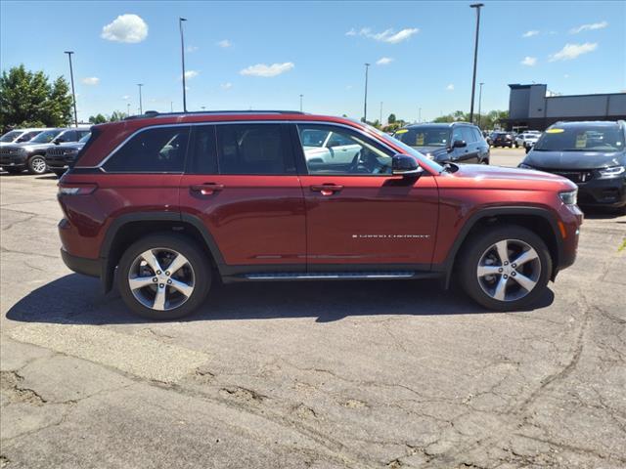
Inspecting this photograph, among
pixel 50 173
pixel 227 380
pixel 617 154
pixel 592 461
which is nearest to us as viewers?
pixel 592 461

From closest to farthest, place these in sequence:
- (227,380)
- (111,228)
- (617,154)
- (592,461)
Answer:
(592,461)
(227,380)
(111,228)
(617,154)

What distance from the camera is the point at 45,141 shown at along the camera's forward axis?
66.2 ft

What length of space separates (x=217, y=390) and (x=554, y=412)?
6.73 ft

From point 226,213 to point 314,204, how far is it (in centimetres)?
76

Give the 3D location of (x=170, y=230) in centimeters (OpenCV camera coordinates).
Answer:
(-128, -4, 451)

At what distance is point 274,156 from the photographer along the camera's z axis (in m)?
4.41

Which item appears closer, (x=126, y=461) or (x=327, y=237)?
(x=126, y=461)

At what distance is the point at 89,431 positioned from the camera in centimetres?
286

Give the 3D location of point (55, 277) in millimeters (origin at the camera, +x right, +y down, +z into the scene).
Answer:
(-3030, 500, 5910)

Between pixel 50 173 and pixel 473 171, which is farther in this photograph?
pixel 50 173

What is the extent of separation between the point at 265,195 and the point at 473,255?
1.91m

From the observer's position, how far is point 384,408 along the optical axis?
9.84 feet

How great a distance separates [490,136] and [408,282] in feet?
153

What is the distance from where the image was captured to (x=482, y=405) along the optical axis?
3014 millimetres

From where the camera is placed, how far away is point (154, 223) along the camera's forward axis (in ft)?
14.6

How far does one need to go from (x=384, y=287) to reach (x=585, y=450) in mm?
2812

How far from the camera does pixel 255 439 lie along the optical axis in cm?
274

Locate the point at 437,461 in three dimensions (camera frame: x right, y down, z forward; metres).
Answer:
(0.63, 1.14, 2.53)

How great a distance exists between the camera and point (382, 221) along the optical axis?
4.35 m

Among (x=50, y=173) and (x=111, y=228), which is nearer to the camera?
(x=111, y=228)

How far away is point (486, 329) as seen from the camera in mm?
4156

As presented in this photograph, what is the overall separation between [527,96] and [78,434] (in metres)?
77.0
